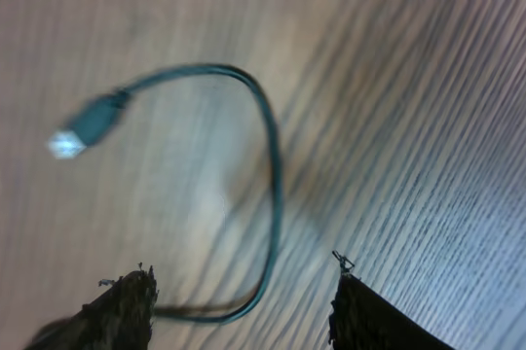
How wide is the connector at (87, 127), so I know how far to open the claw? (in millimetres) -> 18 millimetres
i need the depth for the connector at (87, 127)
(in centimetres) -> 16.6 centimetres
